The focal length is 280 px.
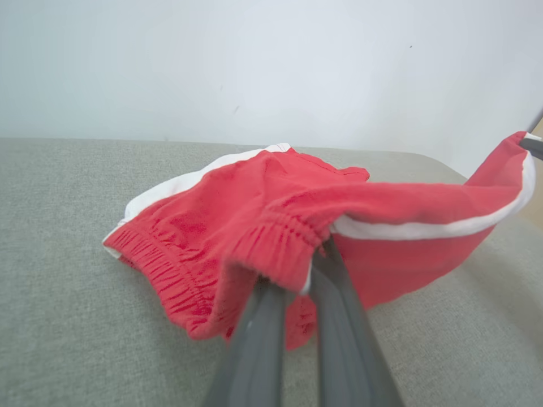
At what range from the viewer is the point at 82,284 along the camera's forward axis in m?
0.175

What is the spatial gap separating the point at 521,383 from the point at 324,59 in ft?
1.911

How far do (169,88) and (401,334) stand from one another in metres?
0.491

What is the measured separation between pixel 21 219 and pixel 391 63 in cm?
70.6

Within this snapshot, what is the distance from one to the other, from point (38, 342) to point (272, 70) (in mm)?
519

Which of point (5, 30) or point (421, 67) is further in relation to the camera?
point (421, 67)

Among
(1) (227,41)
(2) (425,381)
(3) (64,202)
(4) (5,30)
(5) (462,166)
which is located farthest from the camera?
(5) (462,166)

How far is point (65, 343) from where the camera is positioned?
0.484 feet

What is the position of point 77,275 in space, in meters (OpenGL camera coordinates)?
(-0.121, -0.045, -0.179)

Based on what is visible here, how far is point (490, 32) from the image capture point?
677mm

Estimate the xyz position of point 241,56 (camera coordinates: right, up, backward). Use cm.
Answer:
(-5.1, 25.8, -49.6)

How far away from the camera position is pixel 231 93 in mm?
527

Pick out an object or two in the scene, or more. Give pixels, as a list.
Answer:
- elastic waistband [280, 248]

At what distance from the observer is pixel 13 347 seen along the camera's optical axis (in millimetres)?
140

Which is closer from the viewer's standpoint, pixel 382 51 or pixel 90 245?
pixel 90 245

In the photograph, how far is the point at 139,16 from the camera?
414mm

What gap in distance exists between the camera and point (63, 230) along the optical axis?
204 millimetres

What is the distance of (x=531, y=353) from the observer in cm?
22.4
